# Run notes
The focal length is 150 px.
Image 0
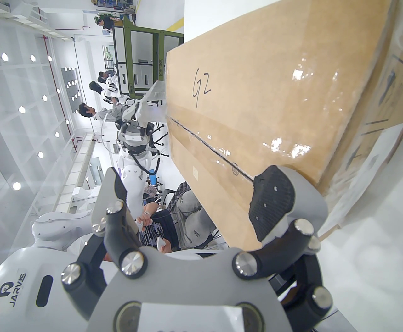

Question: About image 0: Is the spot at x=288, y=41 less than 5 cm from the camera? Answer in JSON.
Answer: {"answer": false}

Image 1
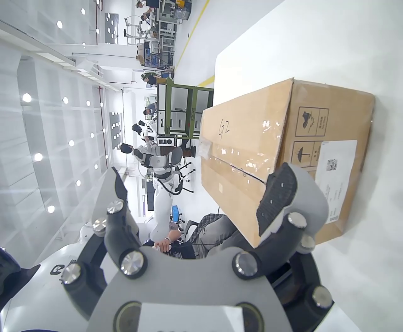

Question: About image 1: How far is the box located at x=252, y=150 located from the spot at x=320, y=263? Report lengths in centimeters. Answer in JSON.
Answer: {"answer_cm": 28.2}

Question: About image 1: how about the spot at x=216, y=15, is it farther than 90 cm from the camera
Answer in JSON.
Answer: {"answer": true}

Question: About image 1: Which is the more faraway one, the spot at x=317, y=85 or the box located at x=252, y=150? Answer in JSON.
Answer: {"answer": "box located at x=252, y=150"}

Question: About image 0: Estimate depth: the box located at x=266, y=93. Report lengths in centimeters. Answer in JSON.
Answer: {"answer_cm": 9.6}

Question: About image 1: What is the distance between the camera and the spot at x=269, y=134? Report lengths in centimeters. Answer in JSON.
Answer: {"answer_cm": 19.1}

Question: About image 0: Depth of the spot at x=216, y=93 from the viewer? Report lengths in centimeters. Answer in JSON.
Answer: {"answer_cm": 15.2}

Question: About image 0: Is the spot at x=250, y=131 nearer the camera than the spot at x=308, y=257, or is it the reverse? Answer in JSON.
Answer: {"answer": "spot at x=308, y=257"}

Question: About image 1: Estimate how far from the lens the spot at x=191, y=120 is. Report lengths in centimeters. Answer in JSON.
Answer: {"answer_cm": 181.6}

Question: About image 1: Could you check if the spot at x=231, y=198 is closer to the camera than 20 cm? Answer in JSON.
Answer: {"answer": false}

